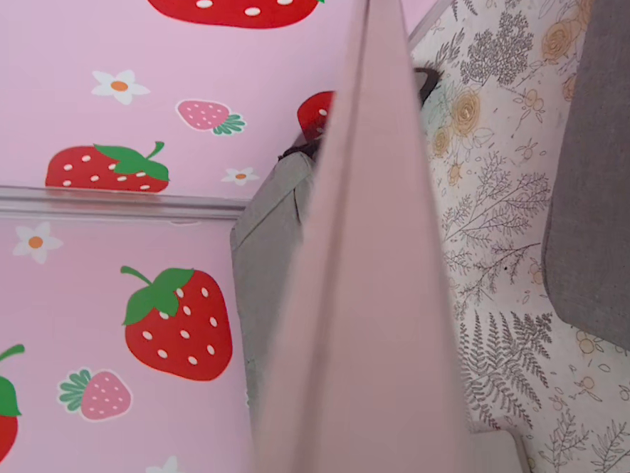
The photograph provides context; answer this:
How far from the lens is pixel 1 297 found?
0.75 m

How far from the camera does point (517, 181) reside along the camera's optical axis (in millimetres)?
387

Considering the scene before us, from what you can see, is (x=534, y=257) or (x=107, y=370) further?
(x=107, y=370)

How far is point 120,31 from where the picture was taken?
52.0 cm

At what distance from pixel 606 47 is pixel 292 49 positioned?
0.36 metres

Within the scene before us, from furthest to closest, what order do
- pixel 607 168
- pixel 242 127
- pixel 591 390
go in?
pixel 242 127, pixel 591 390, pixel 607 168

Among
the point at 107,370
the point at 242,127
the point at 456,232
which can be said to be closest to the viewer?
the point at 456,232

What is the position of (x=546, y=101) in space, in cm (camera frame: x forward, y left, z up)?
(36.0, -18.4, 9.9)

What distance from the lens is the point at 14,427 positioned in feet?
2.31

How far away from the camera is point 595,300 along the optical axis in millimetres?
290

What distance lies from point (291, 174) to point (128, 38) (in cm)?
23.0

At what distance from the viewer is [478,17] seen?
430mm

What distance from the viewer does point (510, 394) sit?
0.39 m

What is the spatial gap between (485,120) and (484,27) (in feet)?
0.26

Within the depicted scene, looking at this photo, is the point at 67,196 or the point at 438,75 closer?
the point at 438,75

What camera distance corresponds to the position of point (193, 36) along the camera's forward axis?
1.762 feet

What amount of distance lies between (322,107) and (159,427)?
51.6 cm

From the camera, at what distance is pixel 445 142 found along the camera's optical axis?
470 millimetres

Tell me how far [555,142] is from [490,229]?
0.300 feet

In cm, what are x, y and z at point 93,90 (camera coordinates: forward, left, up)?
(59.9, 25.8, 16.1)

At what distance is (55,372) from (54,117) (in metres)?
0.34

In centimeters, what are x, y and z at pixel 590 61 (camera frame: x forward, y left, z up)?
(29.4, -18.0, 10.6)

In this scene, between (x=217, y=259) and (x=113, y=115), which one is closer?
(x=113, y=115)
